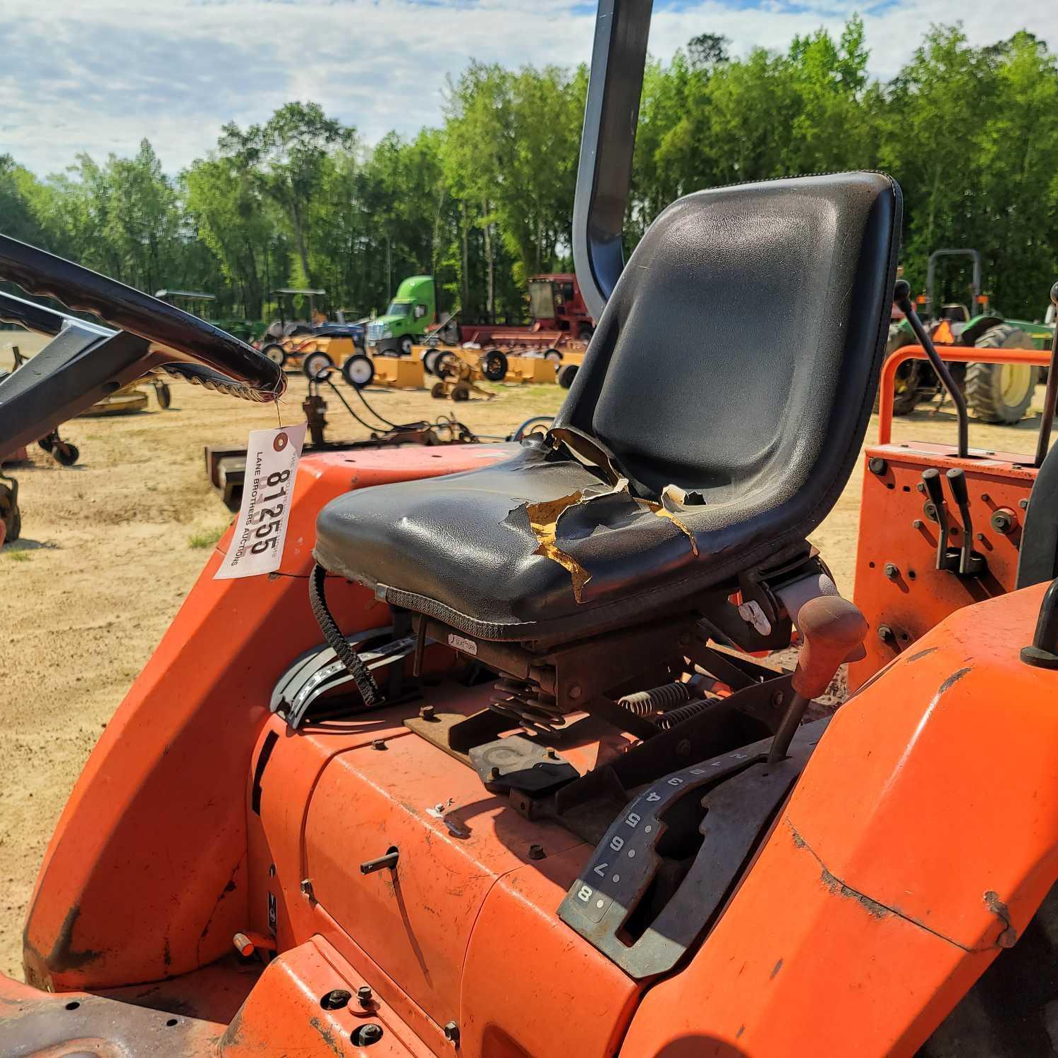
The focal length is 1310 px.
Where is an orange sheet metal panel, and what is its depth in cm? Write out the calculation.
Pixel: (194, 759)
Endpoints: (63, 987), (376, 450)
Span in the image = sqrt((376 - 63)**2 + (987 - 450)**2) = 622 px
Actual span ~ 74.9 cm
Distance from the camera = focal length * actual span / span in the image = 1310 * 74.9 / 622 = 157.7 cm
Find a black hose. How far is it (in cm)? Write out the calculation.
Pixel: (341, 642)
Endpoints: (309, 574), (373, 705)
Span in the image = sqrt((373 - 309)**2 + (705 - 574)**2) = 146 px
Actual span ~ 15.9 cm
Distance from the camera = focal length * actual span / span in the image = 1310 * 15.9 / 146 = 142.7 cm
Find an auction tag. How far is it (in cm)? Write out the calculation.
Pixel: (263, 502)
Endpoints: (245, 575), (284, 426)
Span in the image = sqrt((284 - 245)**2 + (575 - 426)**2) = 154 px
Actual span ~ 15.9 cm
Distance from the camera = focal length * actual span / span in the image = 1310 * 15.9 / 154 = 135.3 cm
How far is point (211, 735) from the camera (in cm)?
156.6
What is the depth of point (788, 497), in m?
1.285
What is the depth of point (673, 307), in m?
1.501
